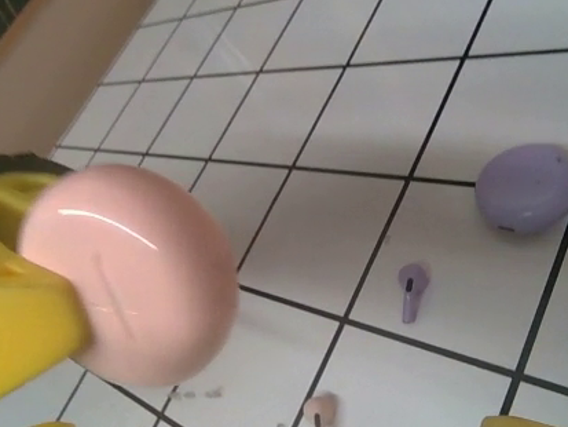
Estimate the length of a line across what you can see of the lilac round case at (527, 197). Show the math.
True span ≈ 4.9 cm
Edge pixels: (527, 145), (527, 236)
Span in the image = 236 − 145 = 91 px
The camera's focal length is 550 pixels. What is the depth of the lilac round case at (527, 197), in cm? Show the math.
Distance = focal length × true span ÷ span in the image = 550 × 4.9 ÷ 91 = 29.6 cm
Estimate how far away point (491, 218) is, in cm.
28.3
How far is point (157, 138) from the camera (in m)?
0.550
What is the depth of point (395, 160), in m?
0.357
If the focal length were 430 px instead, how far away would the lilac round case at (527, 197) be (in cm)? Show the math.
Distance = focal length × true span ÷ span in the image = 430 × 4.9 ÷ 91 = 23.2 cm
